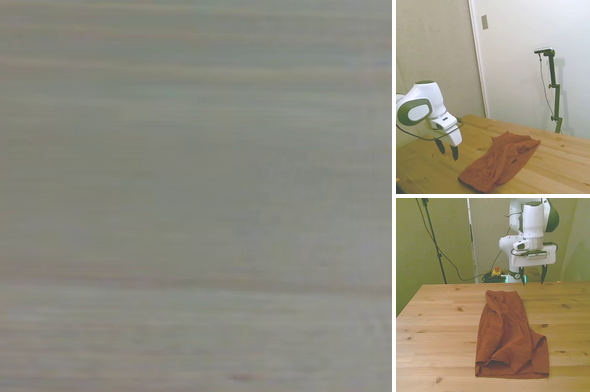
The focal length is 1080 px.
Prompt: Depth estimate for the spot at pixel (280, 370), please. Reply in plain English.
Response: The camera is 24.6 centimetres from the spot at pixel (280, 370).

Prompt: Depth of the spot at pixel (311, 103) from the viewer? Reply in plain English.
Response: Approximately 25.2 centimetres.

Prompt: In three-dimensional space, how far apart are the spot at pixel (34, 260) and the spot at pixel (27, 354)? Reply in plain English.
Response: ~2.1 centimetres

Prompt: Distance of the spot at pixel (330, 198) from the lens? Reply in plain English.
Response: Approximately 25.0 centimetres.

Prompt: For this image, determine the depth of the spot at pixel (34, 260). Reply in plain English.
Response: Close to 24.8 centimetres.

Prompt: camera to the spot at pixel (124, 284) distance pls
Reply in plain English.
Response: It's 24.8 centimetres away.

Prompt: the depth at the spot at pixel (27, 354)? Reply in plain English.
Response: Looks like 24.6 centimetres.

